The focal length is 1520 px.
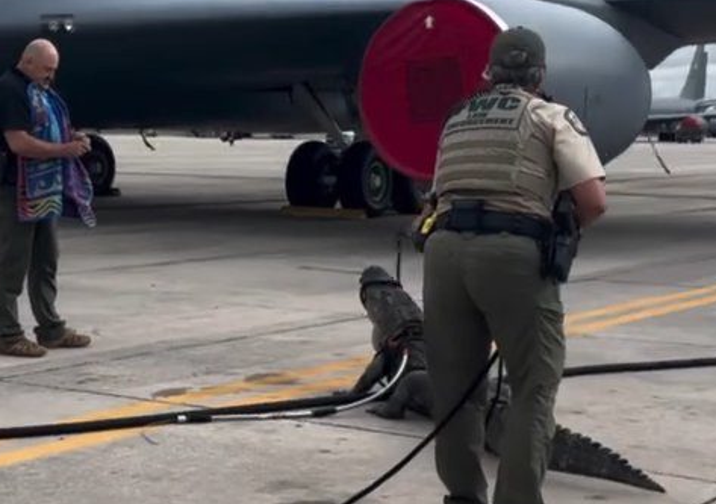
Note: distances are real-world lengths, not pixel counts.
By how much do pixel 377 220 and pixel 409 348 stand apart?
9.18 meters

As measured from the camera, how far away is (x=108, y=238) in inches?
491

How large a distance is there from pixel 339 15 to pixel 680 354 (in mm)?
6033

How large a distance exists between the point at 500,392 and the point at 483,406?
2.59ft

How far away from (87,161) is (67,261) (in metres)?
8.49

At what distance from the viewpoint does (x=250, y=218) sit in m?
15.0

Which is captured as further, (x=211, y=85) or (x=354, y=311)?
(x=211, y=85)

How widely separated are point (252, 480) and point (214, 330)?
2.99 m

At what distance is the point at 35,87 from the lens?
696 centimetres

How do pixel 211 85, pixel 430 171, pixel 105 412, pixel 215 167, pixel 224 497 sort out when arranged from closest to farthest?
pixel 224 497 → pixel 105 412 → pixel 430 171 → pixel 211 85 → pixel 215 167

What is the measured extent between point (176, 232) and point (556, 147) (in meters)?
9.31

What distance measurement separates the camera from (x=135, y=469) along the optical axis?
4763 mm

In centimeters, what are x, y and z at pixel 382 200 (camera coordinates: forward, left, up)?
(1551, -24, 52)

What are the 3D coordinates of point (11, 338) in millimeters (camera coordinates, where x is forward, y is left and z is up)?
(6764, 1565, -390)

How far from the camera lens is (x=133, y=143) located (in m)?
45.8

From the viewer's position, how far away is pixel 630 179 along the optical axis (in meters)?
26.1

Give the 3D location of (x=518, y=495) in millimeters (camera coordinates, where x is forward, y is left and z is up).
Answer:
(4066, -424, -647)

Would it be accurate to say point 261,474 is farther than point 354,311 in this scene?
No

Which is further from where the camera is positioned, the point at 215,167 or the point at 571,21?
the point at 215,167

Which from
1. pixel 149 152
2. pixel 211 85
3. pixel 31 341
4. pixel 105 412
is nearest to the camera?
pixel 105 412

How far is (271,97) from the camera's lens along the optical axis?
16.2 metres

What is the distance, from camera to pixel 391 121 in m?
11.7

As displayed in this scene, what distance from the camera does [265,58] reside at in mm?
13749
